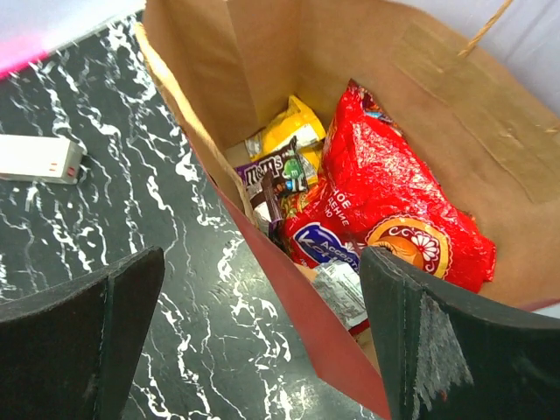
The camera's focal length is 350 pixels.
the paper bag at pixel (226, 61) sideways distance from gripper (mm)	left: 33
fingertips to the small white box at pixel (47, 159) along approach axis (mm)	270
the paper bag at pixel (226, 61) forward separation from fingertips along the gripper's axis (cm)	19
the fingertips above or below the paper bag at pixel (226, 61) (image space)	below
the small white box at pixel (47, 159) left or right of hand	left
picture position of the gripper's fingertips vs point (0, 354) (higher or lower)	higher
